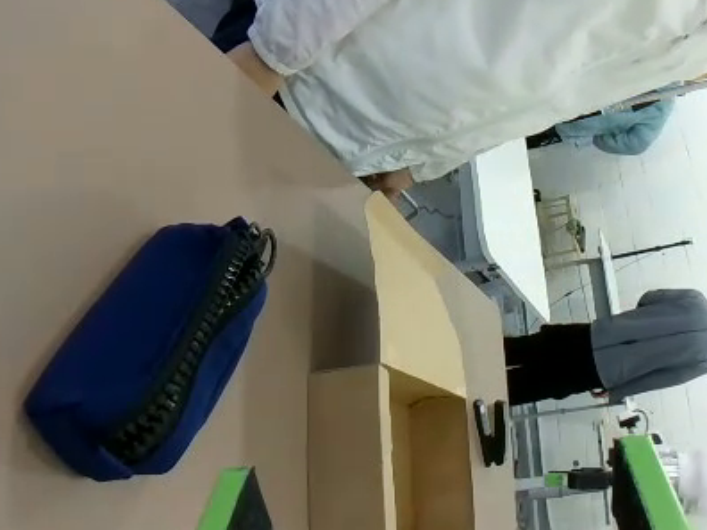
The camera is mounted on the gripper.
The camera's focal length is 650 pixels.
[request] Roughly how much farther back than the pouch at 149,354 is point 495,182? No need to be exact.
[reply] Depth difference is 111 cm.
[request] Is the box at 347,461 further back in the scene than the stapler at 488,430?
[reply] no
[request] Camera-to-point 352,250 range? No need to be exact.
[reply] Its depth is about 79 cm.
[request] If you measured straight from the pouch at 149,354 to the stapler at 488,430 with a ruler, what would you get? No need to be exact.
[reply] It's about 83 cm.
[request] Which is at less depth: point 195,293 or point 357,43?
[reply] Point 195,293.
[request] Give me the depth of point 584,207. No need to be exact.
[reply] It's 470 cm away.
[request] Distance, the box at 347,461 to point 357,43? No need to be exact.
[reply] The distance is about 47 cm.
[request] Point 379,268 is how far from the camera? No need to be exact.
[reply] Somewhere near 68 cm.
